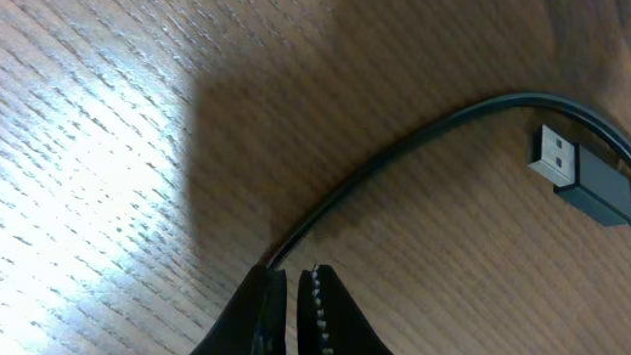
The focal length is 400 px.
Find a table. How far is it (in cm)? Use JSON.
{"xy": [48, 75], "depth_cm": 9.0}
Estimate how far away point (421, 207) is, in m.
0.111
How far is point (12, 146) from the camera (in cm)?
9.4
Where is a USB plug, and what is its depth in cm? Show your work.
Pixel: (568, 161)
Edge pixels: (570, 203), (599, 159)
Apparent span = √((599 − 570)² + (203 − 159)²) = 53 px
True span ≈ 1.4 cm
Depth = focal length × true span ÷ apparent span = 400 × 1.4 ÷ 53 = 10.6 cm
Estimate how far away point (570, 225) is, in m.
0.118
